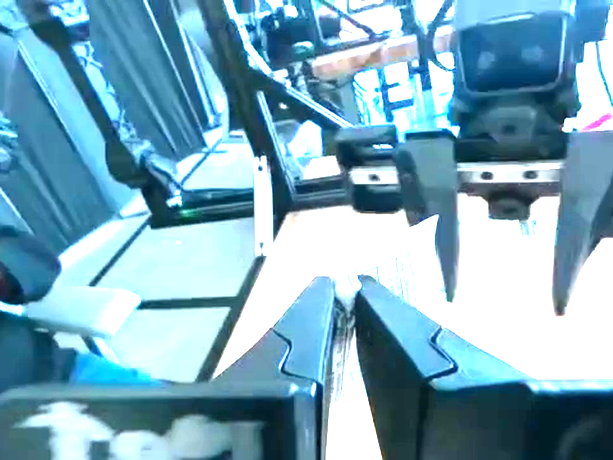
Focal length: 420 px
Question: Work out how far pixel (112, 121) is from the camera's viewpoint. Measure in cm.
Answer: Roughly 59.5 centimetres.

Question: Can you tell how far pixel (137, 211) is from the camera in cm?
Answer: The camera is 315.4 centimetres from pixel (137, 211).

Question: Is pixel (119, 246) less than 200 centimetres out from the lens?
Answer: no

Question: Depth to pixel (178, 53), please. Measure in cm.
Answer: 346.9 centimetres.

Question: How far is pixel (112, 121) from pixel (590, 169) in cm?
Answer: About 59.7 centimetres, straight-line.

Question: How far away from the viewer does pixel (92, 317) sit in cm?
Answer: It's roughly 68.6 centimetres from the lens.

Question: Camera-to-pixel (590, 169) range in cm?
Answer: Roughly 16.6 centimetres from the viewpoint.

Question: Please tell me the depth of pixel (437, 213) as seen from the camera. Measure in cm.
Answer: It's 18.8 centimetres away.

